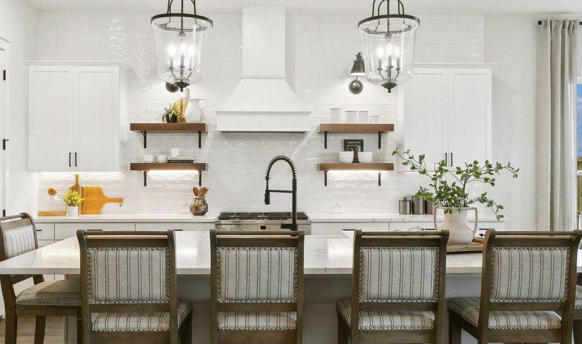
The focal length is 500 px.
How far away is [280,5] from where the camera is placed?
5015 millimetres

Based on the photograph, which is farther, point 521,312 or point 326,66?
point 326,66

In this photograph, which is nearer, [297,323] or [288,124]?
[297,323]

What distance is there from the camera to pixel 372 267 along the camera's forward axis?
2.15 m

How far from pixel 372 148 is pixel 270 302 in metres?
3.37

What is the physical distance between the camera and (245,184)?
5.23 m

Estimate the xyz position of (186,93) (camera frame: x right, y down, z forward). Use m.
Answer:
(-1.07, -0.81, 5.20)

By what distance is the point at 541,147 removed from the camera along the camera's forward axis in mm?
5146

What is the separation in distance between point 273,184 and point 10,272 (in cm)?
321

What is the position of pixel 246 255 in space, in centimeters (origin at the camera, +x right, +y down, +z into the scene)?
(-19, 35, 213)

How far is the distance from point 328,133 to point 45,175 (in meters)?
2.92

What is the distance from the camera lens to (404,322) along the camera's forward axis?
221 cm

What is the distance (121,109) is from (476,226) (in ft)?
11.7

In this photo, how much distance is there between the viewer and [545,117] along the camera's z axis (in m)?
5.14

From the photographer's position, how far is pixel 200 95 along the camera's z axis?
522 cm

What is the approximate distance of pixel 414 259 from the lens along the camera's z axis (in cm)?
216

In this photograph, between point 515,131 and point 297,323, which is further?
point 515,131

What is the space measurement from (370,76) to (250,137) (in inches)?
114

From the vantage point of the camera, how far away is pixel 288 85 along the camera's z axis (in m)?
5.12

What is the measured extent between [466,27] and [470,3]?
0.40 m

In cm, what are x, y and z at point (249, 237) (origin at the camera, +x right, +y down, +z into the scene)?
(-18, 27, 213)
